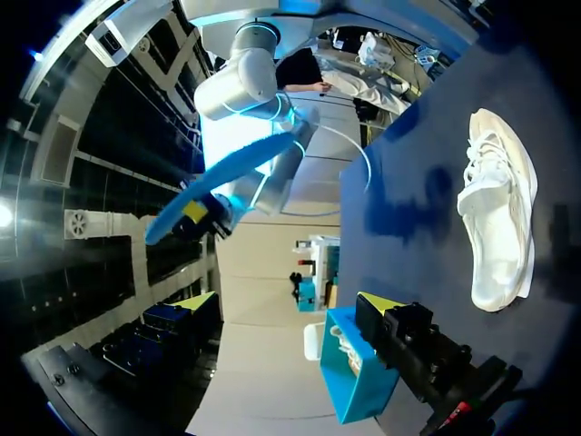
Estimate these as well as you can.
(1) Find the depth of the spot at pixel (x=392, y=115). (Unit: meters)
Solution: 1.514
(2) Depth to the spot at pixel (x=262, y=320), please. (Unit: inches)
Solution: 103.4
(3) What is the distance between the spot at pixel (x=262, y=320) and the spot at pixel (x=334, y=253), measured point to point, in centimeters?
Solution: 158.1
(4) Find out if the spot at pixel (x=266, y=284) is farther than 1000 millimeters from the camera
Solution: Yes
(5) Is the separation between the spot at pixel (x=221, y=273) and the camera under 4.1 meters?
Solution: Yes
